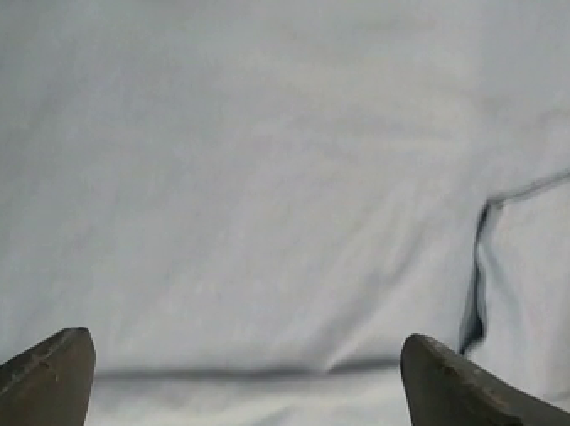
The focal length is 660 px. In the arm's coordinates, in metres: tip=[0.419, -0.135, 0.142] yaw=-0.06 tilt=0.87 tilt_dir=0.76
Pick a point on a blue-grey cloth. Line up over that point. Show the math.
Blue-grey cloth: pixel (262, 117)
Spot straight below the gripper: (36, 242)
Error right in the image ≈ 0.105 m
Error up in the image ≈ 0.043 m
Image right, in the arm's axes = (cos(yaw), sin(yaw)) = (cos(-0.06), sin(-0.06)) = (0.998, -0.060)
Image up, in the arm's axes = (-sin(yaw), cos(yaw)) = (0.060, 0.998)
Move = error right × image right + error up × image up = 0.105 × (0.998, -0.060) + 0.043 × (0.060, 0.998) = (0.107, 0.037) m
New position = tip + move = (0.419, -0.135) + (0.107, 0.037) = (0.526, -0.098) m
Length of the move = √(0.107² + 0.037²) = 0.113 m
Lined up before moving (within 0.02 m)? 0.113 ≥ 0.02, so no
